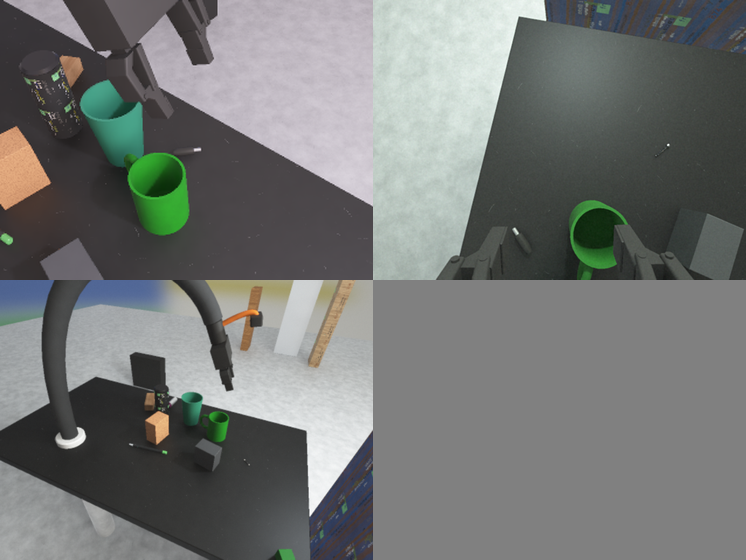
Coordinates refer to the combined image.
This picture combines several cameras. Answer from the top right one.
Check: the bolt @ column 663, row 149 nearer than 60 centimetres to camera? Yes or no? Yes.
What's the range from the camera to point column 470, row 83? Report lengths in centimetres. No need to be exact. I'd estimate 105 centimetres.
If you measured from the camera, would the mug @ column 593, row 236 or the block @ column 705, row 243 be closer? The block.
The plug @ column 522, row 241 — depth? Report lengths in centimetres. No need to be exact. The plug @ column 522, row 241 sits about 34 centimetres away.
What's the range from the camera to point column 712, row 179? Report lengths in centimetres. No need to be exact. Close to 36 centimetres.
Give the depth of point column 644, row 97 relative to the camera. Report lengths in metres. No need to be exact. I'd say 0.39 metres.
